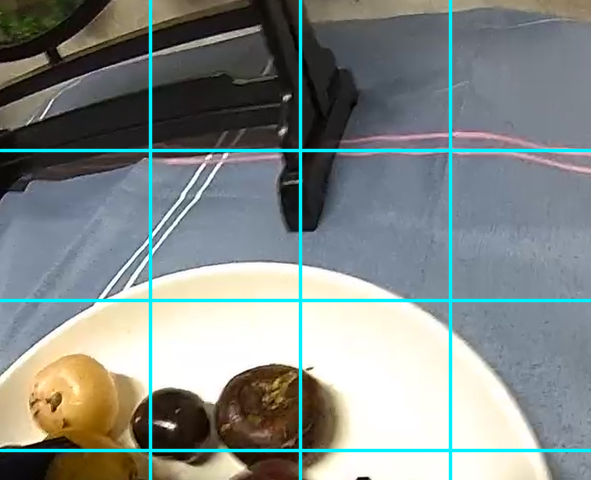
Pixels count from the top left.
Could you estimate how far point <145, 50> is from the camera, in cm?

32.4 cm

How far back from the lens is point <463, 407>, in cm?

16.0 cm

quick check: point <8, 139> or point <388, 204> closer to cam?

point <388, 204>

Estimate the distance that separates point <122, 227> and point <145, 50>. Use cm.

11.9 cm

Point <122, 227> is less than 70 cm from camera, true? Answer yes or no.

yes

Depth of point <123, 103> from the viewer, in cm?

36.7 cm

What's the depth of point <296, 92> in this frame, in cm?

29.8 cm

